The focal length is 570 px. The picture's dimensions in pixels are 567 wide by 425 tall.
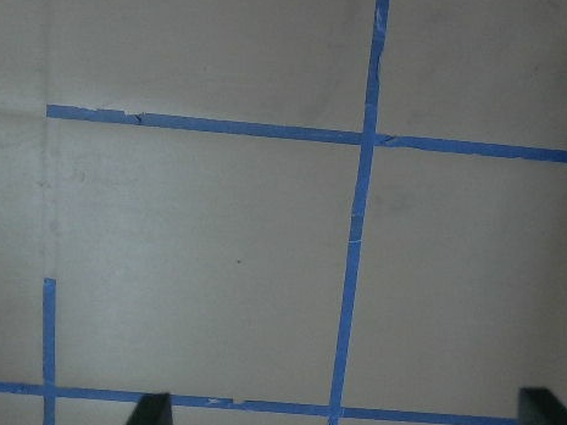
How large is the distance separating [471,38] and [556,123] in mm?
97

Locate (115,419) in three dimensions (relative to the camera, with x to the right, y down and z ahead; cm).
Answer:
(-14.7, 18.1, 50.3)

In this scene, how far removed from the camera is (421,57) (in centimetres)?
43.1

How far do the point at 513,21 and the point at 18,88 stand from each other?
1.254 ft

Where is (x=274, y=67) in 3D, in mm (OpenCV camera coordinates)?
(-7, -112, 434)

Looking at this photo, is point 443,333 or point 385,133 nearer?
point 385,133

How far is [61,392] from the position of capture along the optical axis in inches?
19.56

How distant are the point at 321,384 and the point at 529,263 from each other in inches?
8.05

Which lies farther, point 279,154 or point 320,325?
point 320,325

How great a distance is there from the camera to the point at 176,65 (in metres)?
0.434

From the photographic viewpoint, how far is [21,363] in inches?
19.32

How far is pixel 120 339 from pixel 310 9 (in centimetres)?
31.1

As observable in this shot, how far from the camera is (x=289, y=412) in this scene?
1.645 ft

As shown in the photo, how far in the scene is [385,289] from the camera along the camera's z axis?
0.474 meters

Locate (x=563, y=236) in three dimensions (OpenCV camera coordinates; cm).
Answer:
(23.2, 2.0, 46.4)

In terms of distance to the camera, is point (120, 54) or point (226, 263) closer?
point (120, 54)

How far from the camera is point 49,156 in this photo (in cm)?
45.0

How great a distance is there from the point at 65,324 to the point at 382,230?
27.6cm

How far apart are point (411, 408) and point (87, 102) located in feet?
1.225

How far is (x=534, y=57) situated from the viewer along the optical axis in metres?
0.431

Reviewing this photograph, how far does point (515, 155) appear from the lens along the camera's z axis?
448 mm
